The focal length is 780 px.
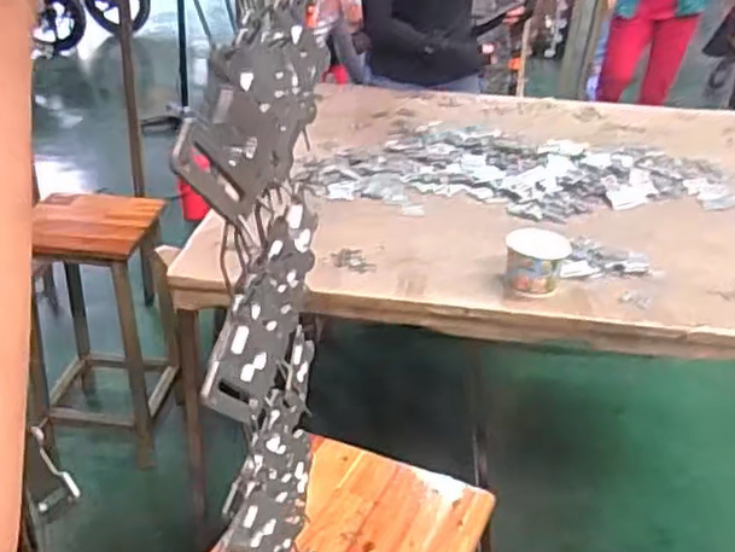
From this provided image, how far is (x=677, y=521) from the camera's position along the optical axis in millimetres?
1836

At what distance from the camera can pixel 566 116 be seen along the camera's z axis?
2113mm

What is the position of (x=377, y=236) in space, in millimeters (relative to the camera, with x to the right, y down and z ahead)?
(14, -70, 1429)

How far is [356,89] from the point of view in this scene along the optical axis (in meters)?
2.30

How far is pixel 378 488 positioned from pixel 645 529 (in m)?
1.02

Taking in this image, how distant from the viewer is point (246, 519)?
1.132 feet

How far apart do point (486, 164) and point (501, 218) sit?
309 mm

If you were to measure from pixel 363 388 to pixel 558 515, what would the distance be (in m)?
0.68

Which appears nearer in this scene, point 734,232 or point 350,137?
point 734,232

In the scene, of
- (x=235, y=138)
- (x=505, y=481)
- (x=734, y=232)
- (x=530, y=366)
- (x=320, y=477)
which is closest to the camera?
(x=235, y=138)

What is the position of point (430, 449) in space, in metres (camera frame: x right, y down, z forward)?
(0.176, 0.499, 2.234)

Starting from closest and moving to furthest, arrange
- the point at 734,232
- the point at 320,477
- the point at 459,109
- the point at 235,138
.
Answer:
the point at 235,138
the point at 320,477
the point at 734,232
the point at 459,109

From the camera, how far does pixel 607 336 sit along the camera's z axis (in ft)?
4.05

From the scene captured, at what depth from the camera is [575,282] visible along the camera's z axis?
4.253ft

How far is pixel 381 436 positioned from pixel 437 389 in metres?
0.22

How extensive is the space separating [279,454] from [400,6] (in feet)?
6.76

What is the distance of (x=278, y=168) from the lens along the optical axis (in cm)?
33.4

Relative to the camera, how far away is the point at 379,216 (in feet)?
4.94

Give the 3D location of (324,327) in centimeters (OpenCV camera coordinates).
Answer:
(-12.8, 15.0, 222.9)

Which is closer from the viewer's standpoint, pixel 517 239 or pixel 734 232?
pixel 517 239

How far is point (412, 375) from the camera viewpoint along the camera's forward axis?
7.412ft

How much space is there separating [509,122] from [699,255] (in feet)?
2.40
